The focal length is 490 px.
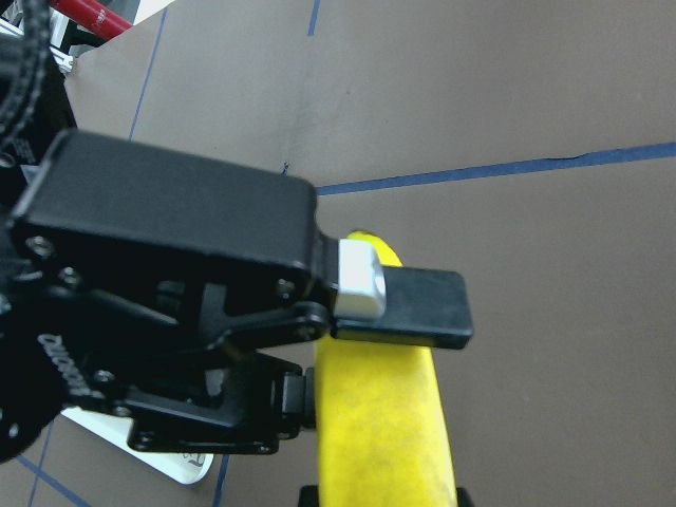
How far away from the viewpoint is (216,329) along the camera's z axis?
0.122m

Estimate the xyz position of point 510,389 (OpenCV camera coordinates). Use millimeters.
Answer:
(117, 94, 334)

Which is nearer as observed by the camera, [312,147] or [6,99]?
[6,99]

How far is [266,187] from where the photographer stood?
11.4cm

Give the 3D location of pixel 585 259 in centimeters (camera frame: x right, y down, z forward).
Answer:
(16.5, 0.5, 32.7)

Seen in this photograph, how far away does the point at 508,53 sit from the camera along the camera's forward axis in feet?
1.339

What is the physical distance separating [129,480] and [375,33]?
1.890 ft

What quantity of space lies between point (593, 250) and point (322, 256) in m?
0.269

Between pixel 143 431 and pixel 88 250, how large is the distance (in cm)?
9.0

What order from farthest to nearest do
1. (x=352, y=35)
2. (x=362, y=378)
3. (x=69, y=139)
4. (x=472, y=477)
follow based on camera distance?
(x=352, y=35), (x=472, y=477), (x=362, y=378), (x=69, y=139)

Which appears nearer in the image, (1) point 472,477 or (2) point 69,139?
(2) point 69,139

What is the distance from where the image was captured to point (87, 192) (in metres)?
0.099

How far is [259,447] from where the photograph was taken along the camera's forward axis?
6.88 inches

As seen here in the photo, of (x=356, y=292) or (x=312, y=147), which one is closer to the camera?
(x=356, y=292)

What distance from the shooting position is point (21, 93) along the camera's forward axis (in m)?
0.123

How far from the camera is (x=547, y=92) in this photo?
0.377 meters

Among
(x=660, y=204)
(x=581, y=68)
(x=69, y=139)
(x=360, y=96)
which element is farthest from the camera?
(x=360, y=96)

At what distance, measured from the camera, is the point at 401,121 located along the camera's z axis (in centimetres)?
46.1

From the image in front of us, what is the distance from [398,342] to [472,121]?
329 millimetres

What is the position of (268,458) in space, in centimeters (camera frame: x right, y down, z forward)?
(-6.5, 19.1, 45.0)

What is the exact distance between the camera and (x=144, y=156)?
108 millimetres

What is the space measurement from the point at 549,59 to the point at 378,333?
347mm
